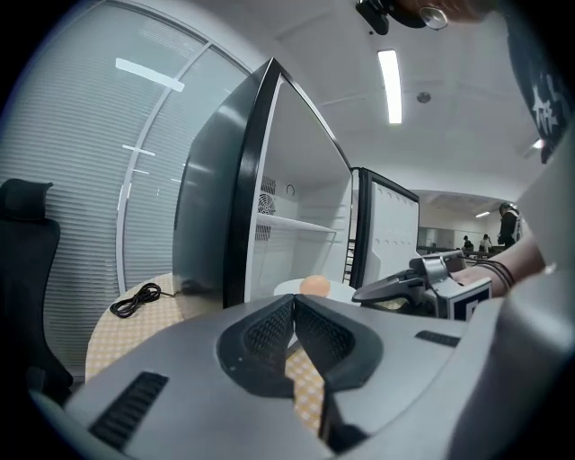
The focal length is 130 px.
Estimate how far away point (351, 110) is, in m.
2.04
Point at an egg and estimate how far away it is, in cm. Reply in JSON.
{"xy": [314, 286], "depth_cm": 22.6}
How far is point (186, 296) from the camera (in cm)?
20.1
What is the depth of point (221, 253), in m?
0.11
